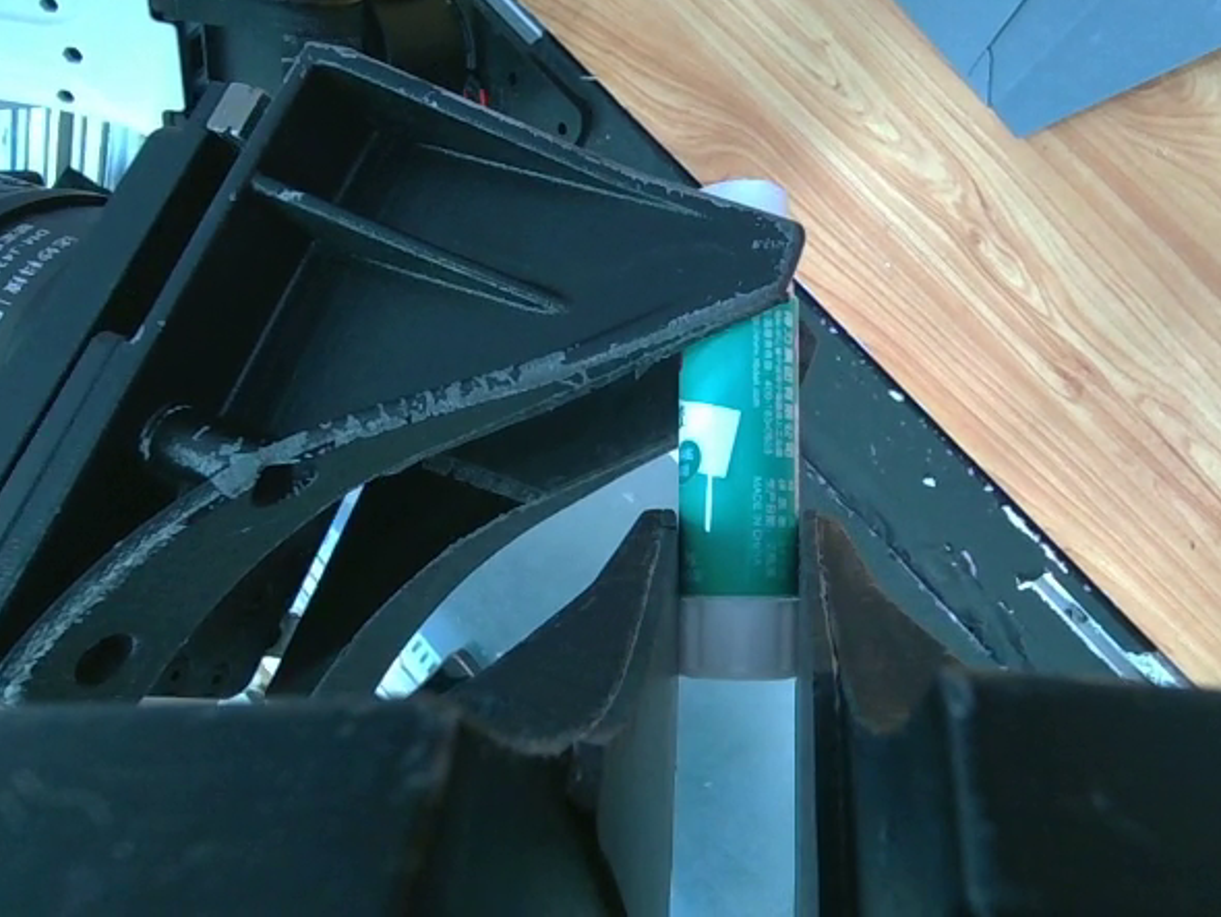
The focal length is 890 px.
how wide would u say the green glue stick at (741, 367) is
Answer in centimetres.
approx. 1.8 centimeters

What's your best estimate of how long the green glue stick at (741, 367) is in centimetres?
approx. 5.2 centimeters

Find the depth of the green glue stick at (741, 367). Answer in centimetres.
approx. 13.6 centimeters

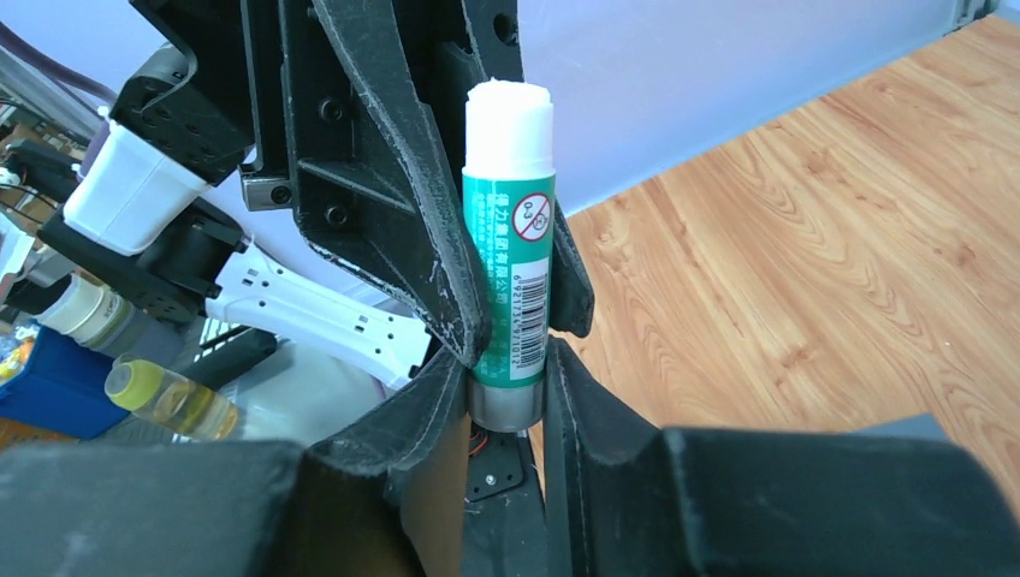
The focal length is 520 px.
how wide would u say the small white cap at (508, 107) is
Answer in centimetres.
approx. 1.7 centimeters

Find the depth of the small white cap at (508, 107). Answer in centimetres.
approx. 9.6 centimeters

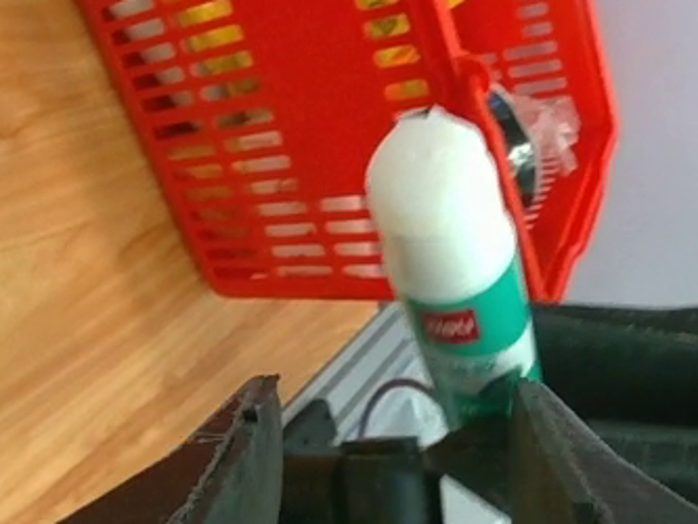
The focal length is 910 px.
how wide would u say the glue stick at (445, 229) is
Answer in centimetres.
approx. 1.9 centimeters

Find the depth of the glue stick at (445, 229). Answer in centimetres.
approx. 11.9 centimeters

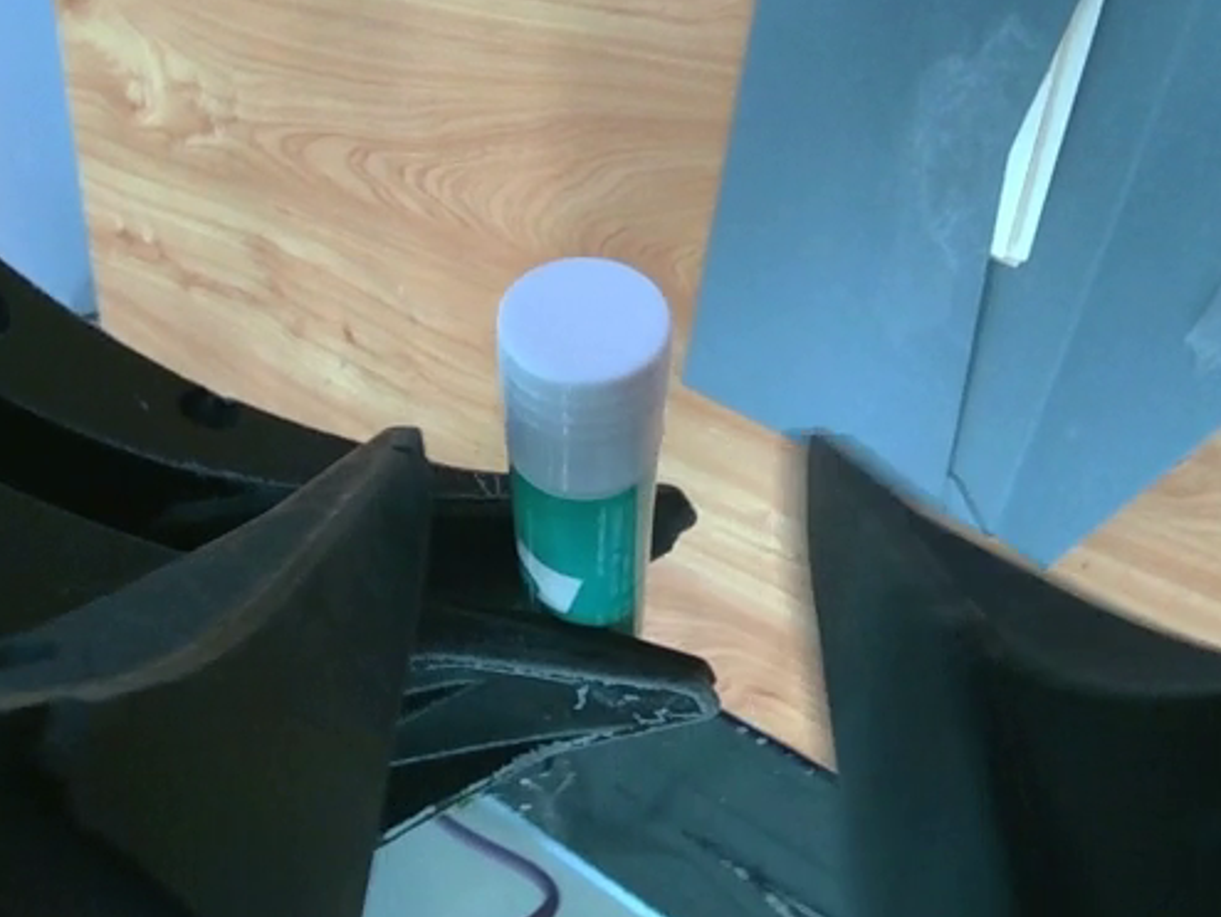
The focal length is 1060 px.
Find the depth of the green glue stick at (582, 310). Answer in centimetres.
approx. 12.5 centimeters

